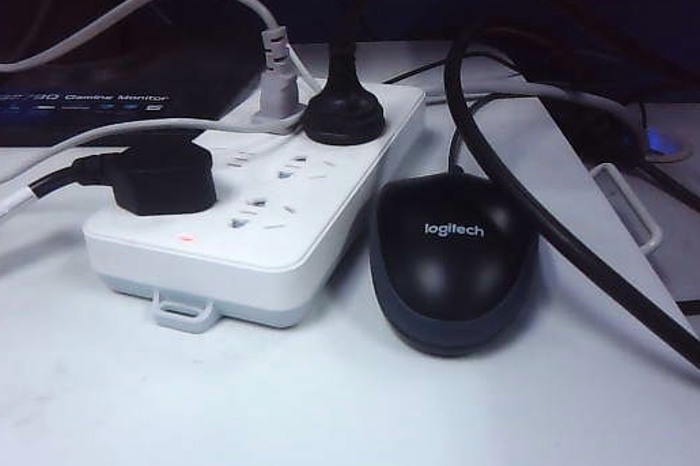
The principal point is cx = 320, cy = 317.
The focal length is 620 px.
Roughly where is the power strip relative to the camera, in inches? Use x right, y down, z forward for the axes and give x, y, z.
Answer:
(-0.8, -1.5, 9.1)
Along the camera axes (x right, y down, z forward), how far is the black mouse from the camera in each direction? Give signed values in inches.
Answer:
(1.7, -0.7, 7.8)
